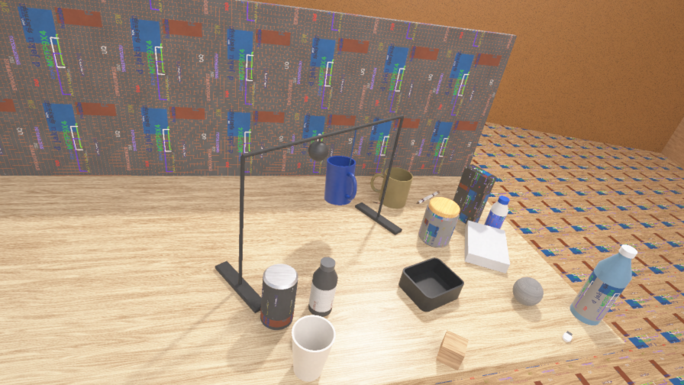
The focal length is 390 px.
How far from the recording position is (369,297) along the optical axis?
889mm

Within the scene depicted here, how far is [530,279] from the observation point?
923 millimetres

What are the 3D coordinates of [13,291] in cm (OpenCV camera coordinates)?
(-63.6, 19.1, 76.2)

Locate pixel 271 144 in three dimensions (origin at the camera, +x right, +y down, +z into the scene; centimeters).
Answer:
(-21.7, -14.7, 121.1)

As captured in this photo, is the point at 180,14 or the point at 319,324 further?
the point at 180,14

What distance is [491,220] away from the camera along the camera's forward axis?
3.810 ft

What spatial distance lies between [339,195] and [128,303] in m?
0.499

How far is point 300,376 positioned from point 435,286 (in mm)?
404

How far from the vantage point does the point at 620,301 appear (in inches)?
81.16

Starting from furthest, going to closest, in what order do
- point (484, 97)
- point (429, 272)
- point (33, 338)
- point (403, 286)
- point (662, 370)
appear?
point (662, 370) > point (484, 97) > point (429, 272) > point (403, 286) > point (33, 338)

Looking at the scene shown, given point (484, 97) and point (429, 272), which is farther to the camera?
point (484, 97)

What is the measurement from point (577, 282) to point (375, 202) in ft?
5.118

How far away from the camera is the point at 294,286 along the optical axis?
73.1 cm

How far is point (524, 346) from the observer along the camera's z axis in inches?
32.96

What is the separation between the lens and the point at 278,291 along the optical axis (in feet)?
2.348

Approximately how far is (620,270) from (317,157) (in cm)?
69.2

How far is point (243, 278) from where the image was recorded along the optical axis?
2.836ft
